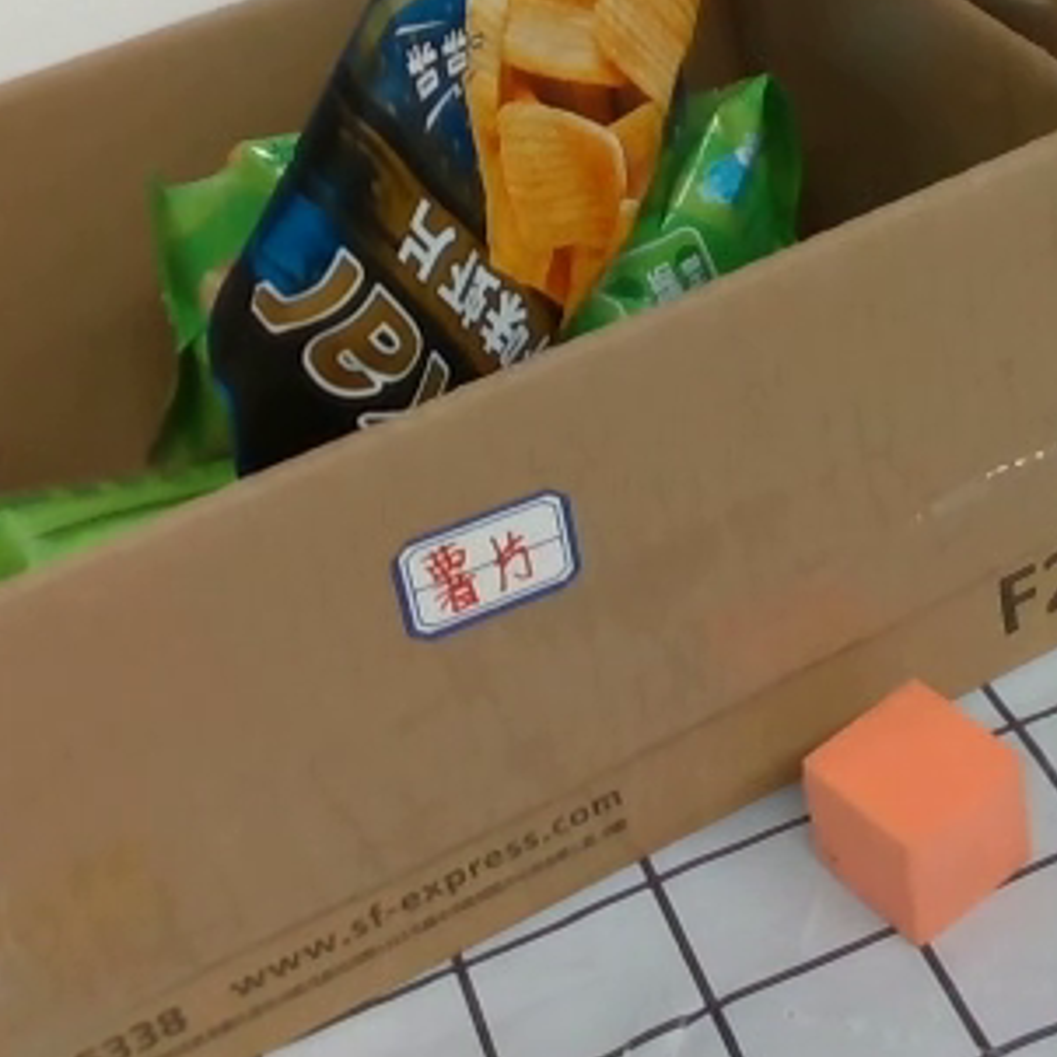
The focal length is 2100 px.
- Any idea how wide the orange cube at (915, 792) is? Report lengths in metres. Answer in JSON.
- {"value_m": 0.048}
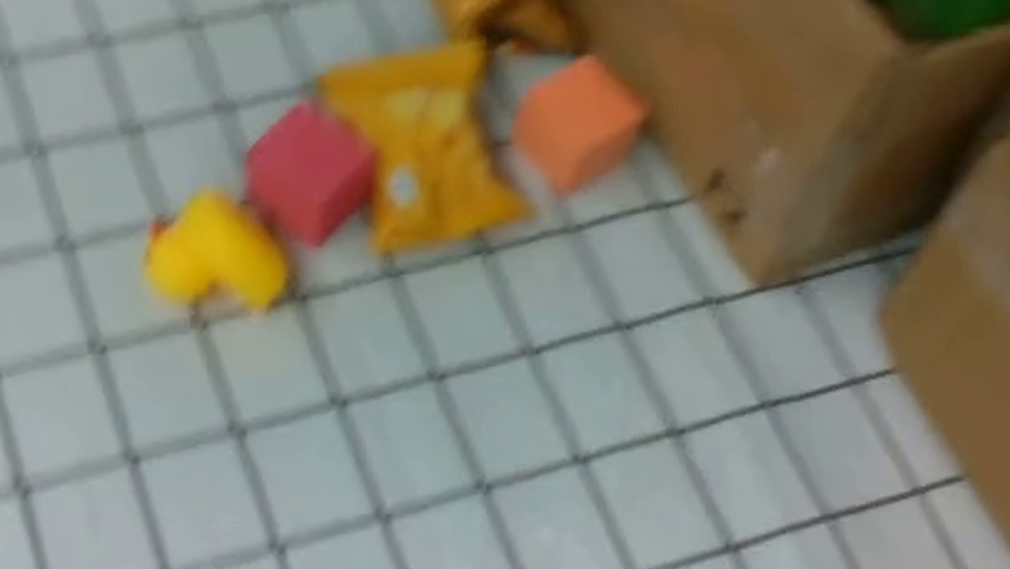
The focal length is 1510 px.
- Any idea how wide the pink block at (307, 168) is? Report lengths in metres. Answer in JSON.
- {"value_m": 0.046}
